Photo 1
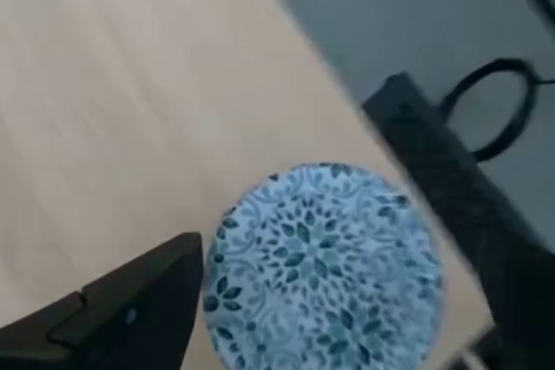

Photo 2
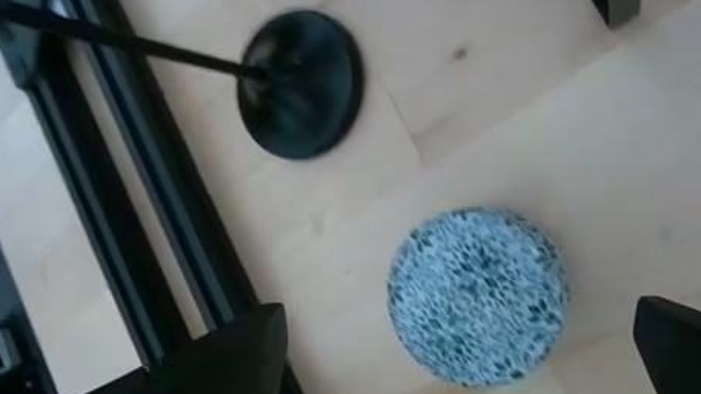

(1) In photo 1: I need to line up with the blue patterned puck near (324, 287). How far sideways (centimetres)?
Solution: 0.4 cm left
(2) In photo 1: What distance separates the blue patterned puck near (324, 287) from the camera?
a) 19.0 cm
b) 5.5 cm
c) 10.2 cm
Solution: c
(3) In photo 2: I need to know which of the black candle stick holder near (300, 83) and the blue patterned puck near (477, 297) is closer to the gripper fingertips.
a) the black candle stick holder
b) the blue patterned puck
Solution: b
